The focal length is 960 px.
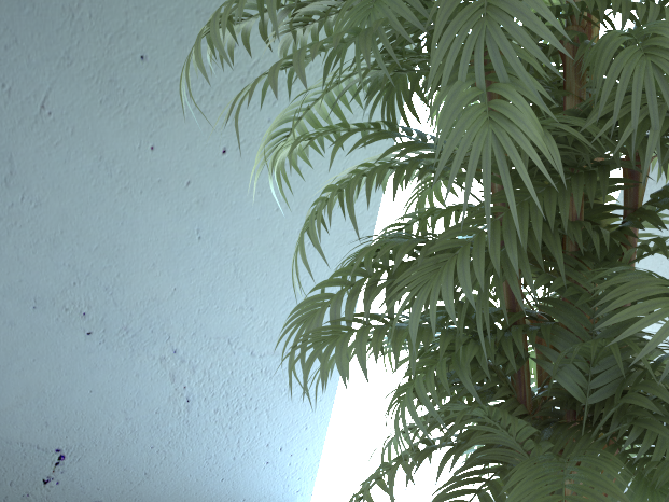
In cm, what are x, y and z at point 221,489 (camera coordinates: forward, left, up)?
(301, 36, -76)

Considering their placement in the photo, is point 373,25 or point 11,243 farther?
point 11,243

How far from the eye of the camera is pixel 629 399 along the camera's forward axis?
1175 mm

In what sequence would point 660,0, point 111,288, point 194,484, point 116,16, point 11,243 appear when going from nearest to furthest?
point 660,0 < point 116,16 < point 11,243 < point 111,288 < point 194,484

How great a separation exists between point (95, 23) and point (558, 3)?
35.9 inches

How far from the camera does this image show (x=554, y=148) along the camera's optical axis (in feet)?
3.23

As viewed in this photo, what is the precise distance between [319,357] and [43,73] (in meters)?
1.03

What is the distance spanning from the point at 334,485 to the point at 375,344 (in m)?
2.47

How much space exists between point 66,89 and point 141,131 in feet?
0.62

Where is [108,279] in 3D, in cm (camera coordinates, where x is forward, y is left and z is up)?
(233, 56, -7)

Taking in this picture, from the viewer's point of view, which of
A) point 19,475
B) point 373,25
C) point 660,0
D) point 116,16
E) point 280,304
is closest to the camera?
point 373,25

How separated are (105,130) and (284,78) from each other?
0.41m

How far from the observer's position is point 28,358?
2.44 metres

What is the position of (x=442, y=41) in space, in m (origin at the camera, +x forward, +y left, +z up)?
(1.05, -0.12, 0.23)

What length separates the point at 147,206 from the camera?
7.28 feet

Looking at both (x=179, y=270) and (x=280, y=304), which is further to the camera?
(x=280, y=304)

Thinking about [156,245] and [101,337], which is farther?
[101,337]

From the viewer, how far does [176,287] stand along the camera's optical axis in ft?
7.88

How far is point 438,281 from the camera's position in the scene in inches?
45.2

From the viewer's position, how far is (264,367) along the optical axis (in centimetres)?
268

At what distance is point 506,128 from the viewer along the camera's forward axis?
3.18 ft

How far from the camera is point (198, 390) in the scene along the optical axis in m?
2.68

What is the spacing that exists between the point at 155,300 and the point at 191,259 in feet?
0.52
